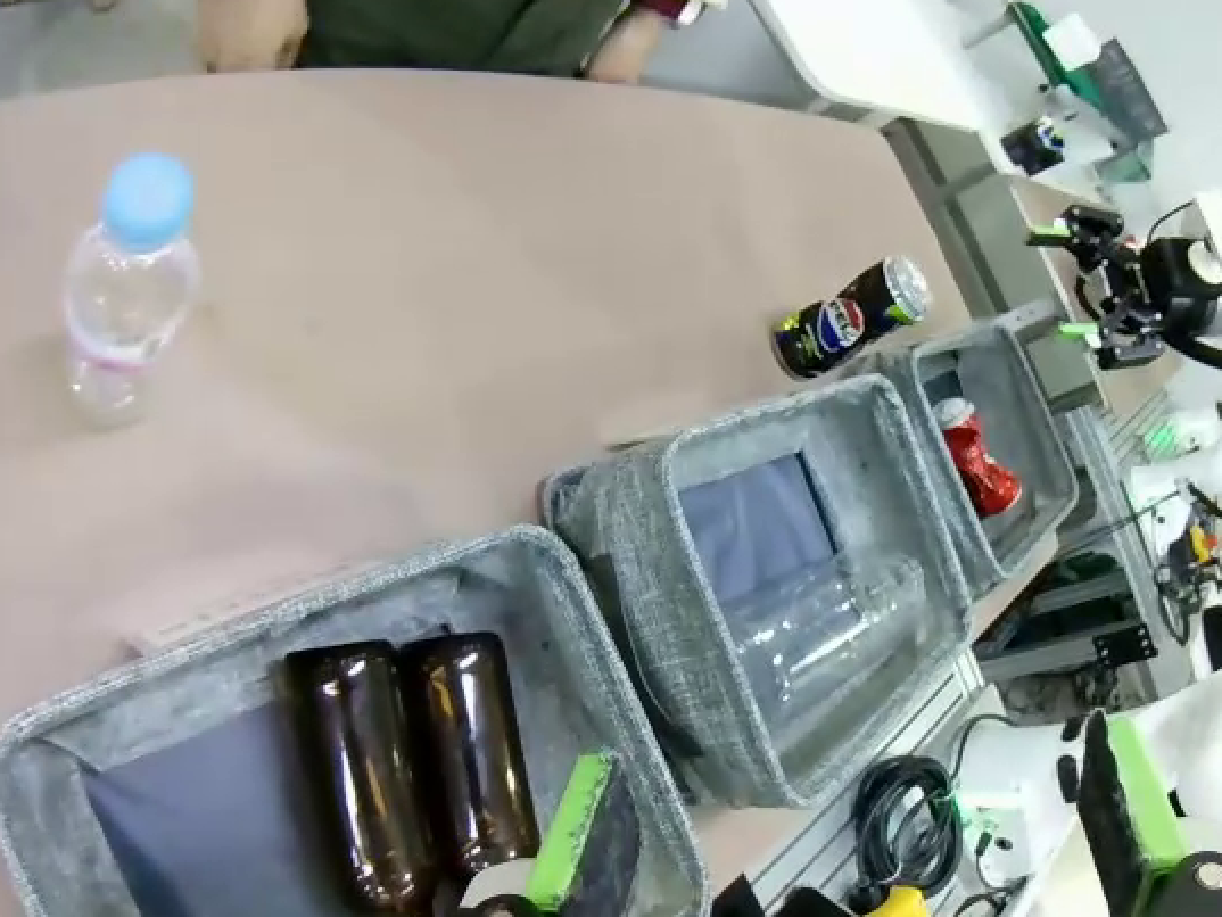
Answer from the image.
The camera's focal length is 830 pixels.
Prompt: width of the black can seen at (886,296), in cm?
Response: roughly 4.7cm

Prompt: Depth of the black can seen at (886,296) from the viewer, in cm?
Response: It's 61.2cm away.

